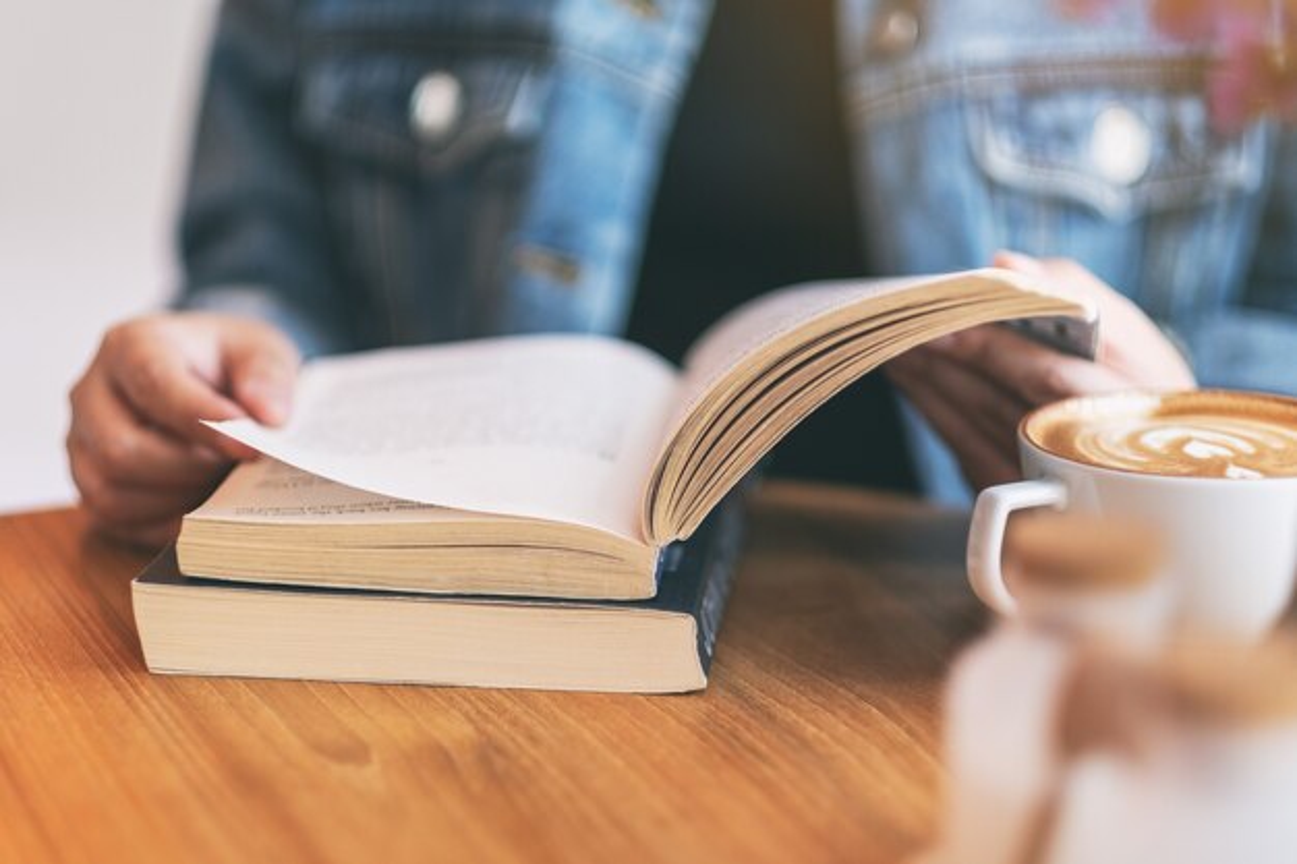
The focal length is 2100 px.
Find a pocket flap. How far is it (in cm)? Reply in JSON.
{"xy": [1111, 150], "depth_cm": 70.3}
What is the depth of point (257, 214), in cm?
78.1
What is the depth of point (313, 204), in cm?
81.0
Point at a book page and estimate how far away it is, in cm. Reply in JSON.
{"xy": [485, 427], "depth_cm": 52.0}
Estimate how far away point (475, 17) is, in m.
0.76
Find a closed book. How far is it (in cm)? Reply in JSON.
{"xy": [448, 626], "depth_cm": 47.1}
